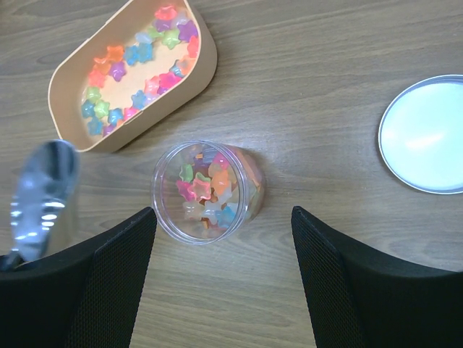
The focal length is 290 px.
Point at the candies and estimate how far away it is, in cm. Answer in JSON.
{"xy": [204, 190], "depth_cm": 24.3}
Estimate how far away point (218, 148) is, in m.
0.212
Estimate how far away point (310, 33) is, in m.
0.246
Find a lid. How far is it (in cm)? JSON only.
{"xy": [427, 133], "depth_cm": 21.2}
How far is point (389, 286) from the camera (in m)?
0.055
